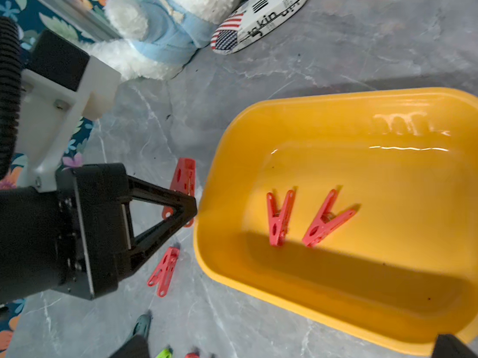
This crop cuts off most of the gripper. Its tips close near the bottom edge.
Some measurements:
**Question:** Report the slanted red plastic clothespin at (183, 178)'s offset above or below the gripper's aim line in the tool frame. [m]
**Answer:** Down 0.023 m.

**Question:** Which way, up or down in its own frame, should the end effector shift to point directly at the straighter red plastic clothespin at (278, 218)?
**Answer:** Down.

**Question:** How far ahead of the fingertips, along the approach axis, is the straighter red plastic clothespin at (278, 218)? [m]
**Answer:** About 0.189 m.

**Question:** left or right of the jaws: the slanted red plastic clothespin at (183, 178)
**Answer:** Left.

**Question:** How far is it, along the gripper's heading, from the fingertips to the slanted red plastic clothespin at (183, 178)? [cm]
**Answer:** About 17.4 cm.

